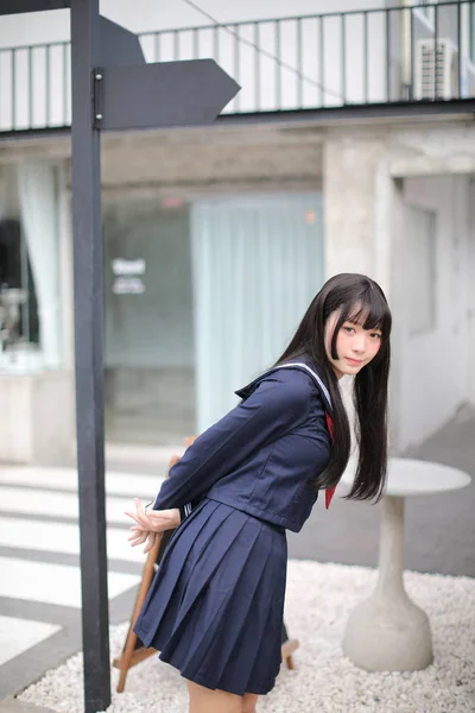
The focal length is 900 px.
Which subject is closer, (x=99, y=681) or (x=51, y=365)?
(x=99, y=681)

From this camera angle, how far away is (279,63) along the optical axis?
7.12 meters

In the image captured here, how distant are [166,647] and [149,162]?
7.47 meters

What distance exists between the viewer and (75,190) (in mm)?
3080

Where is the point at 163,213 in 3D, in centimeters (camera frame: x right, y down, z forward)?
(-78, -150, 946)

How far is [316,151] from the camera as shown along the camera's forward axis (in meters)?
8.34

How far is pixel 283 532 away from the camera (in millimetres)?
2207

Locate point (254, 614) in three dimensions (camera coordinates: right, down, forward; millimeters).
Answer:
(41, 618, 2158)

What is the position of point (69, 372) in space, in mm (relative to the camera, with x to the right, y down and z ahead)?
(-1621, 155, 8695)

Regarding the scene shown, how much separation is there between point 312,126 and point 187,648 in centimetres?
585

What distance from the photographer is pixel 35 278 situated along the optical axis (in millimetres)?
8641

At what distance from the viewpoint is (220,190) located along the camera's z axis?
29.0 ft

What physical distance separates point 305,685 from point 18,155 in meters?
6.21

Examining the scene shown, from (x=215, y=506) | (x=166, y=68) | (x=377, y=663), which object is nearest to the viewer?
(x=215, y=506)

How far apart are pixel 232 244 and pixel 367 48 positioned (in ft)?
8.06

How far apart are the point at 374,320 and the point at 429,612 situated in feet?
8.98

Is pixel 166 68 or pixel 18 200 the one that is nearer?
pixel 166 68

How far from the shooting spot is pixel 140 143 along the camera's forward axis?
819cm

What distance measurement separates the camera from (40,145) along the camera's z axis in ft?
27.1

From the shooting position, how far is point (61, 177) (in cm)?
888

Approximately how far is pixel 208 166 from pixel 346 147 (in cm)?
187

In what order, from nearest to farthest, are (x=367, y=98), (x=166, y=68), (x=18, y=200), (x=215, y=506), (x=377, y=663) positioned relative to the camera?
(x=215, y=506) < (x=166, y=68) < (x=377, y=663) < (x=367, y=98) < (x=18, y=200)

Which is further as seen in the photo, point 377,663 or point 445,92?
point 445,92
